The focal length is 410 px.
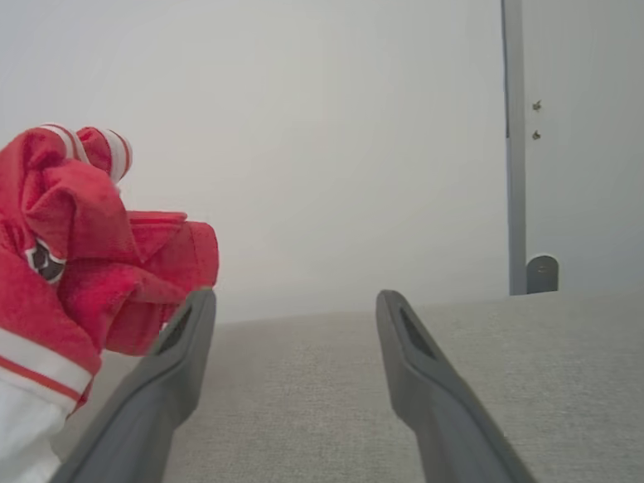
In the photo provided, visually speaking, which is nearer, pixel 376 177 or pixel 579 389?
pixel 579 389

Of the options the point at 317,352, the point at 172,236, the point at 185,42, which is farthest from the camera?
the point at 185,42

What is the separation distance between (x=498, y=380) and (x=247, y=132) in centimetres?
38.8

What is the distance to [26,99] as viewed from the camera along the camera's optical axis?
509 mm

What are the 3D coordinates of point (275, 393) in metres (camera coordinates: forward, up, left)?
(0.301, -0.112, 0.035)

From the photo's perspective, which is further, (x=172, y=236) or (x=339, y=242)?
(x=339, y=242)

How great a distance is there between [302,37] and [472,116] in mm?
215

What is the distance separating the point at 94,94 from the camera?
0.501 metres

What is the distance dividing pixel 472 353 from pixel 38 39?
603 mm

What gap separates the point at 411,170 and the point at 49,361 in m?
0.436

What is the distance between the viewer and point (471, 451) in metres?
0.067

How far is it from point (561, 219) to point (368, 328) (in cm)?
36.6

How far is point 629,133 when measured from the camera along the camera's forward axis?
1.677 feet

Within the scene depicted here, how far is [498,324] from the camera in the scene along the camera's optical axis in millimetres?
321

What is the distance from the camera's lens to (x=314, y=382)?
304 millimetres

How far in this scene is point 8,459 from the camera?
148 millimetres

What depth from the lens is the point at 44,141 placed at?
0.170m

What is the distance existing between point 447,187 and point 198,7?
0.367 m

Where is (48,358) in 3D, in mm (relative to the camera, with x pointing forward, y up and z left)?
(160, -49, 113)

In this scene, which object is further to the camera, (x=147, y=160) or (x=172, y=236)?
(x=147, y=160)

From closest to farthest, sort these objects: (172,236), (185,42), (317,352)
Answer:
1. (172,236)
2. (317,352)
3. (185,42)

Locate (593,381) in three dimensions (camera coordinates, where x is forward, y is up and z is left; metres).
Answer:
(0.256, -0.084, -0.163)

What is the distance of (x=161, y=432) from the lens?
0.235 ft
